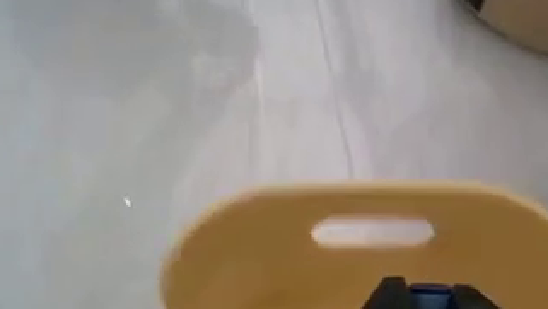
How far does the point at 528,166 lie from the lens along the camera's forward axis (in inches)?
8.73

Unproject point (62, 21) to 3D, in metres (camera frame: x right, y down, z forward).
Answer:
(-0.093, -0.058, 0.276)

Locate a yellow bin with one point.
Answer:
(373, 275)

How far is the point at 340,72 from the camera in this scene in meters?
0.26

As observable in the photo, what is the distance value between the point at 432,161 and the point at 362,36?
0.256 ft

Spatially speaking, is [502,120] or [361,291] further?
[502,120]

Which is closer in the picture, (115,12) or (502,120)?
(502,120)

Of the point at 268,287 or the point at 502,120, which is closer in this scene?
the point at 268,287

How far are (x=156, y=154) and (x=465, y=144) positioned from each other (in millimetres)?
127

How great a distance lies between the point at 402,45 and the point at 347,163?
0.08 meters

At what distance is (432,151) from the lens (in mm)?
228

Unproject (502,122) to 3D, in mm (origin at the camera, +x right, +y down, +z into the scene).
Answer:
(103, -15, 238)

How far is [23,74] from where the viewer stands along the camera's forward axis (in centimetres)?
25.6

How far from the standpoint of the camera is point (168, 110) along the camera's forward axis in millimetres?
243

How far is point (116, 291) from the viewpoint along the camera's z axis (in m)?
0.19

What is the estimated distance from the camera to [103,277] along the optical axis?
19.7 centimetres

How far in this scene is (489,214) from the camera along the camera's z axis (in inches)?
5.78

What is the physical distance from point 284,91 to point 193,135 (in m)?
0.04
